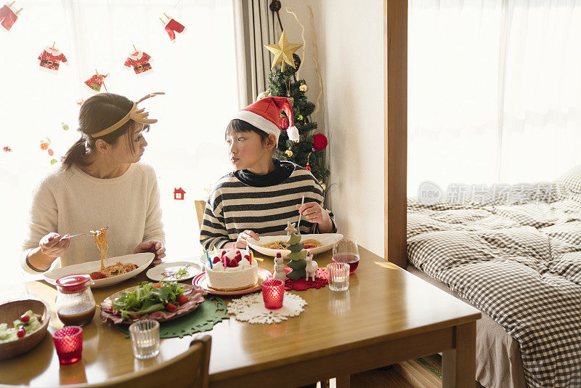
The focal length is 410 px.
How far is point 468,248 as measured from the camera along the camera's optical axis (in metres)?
2.18

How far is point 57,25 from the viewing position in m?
3.05

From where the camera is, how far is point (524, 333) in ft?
5.34

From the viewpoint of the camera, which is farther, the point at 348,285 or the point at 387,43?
the point at 387,43

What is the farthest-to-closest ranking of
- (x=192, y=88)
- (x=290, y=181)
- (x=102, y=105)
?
1. (x=192, y=88)
2. (x=290, y=181)
3. (x=102, y=105)

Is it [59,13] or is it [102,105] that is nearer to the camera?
[102,105]

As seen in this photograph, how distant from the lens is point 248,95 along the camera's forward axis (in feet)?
11.6

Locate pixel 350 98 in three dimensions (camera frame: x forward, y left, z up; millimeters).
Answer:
(3018, -442, 705)

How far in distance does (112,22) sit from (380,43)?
6.82 ft

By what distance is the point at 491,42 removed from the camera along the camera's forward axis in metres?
2.88

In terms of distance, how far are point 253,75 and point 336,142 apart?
0.91 m

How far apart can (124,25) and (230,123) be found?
1867 mm

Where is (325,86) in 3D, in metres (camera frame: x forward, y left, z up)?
(3.59, -0.31, 0.94)

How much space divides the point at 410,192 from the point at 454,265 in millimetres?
975

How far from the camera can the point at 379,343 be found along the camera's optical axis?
1026mm

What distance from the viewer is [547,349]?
1607mm

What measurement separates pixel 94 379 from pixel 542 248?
2.22 meters

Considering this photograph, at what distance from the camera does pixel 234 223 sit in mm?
1874

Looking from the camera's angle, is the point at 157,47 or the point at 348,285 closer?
the point at 348,285

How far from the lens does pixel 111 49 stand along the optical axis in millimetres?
3141

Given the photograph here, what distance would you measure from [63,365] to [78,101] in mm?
2614

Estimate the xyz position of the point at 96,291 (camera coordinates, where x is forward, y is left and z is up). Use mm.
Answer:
(1310, 622, -310)

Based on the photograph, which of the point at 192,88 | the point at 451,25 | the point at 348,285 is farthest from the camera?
the point at 192,88
